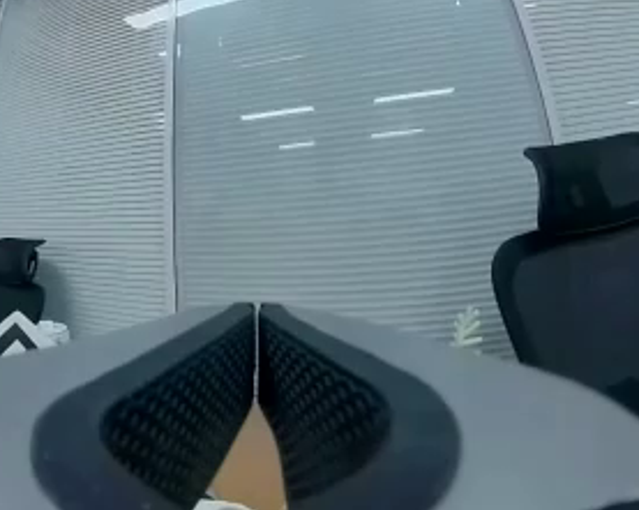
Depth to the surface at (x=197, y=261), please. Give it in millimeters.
973 mm
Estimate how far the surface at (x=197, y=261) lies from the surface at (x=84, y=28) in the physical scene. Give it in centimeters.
101.6 cm
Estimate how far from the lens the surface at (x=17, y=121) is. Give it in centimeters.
102.2 cm
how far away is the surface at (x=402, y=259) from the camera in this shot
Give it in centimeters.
89.6 cm
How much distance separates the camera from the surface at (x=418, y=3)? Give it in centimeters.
80.1 cm
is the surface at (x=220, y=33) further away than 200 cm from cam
No
